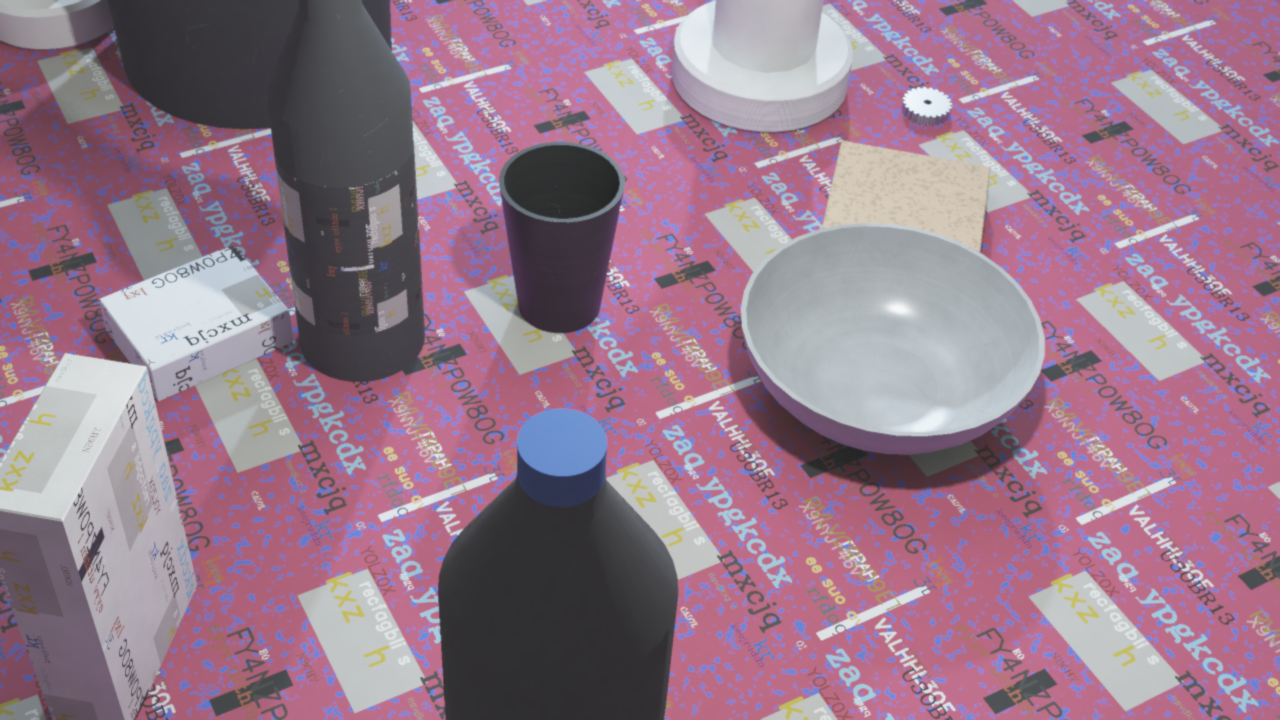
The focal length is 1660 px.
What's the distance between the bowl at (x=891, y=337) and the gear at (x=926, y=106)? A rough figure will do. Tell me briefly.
0.24 m
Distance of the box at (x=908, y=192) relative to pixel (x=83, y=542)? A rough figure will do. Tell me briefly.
~0.60 m
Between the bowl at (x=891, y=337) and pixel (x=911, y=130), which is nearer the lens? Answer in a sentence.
Pretty sure it's the bowl at (x=891, y=337).
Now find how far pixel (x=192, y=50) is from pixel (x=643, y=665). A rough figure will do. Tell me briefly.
0.68 m or so.
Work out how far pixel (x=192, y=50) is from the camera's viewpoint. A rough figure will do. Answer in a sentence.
The depth is 1.11 m.
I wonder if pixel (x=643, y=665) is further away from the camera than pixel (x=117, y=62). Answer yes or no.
no
